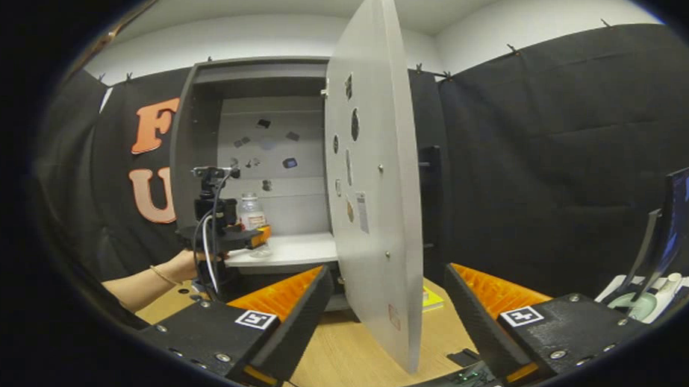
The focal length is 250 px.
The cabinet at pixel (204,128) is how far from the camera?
Seen from the camera, the cabinet at pixel (204,128) lies at a depth of 27.0 cm.
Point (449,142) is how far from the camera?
Seen from the camera, point (449,142) lies at a depth of 110.1 cm.
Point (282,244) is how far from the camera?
Seen from the camera, point (282,244) lies at a depth of 30.9 cm.
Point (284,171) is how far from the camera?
Seen from the camera, point (284,171) lies at a depth of 36.0 cm.
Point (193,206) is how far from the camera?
Seen from the camera, point (193,206) lies at a depth of 23.2 cm.
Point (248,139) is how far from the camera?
Seen from the camera, point (248,139) lies at a depth of 34.7 cm.
